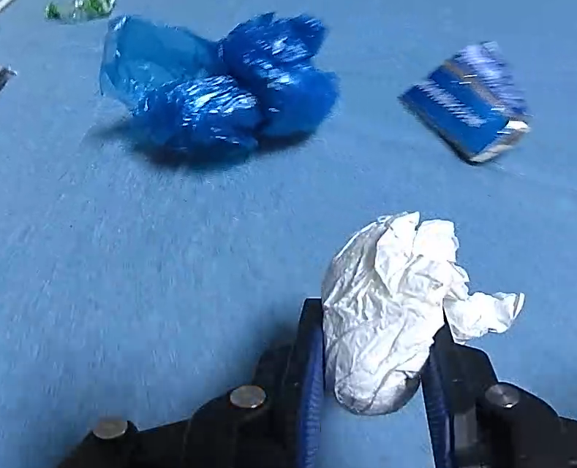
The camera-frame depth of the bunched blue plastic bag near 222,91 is 0.22 meters.
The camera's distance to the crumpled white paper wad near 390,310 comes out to 0.10 meters.
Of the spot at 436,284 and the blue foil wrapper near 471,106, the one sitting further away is the blue foil wrapper near 471,106.
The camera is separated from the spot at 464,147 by 0.25 meters.
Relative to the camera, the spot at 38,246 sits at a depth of 0.22 meters.
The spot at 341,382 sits 0.10 meters from the camera.
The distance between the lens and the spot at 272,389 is 0.08 meters.
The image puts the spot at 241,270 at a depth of 0.22 meters.
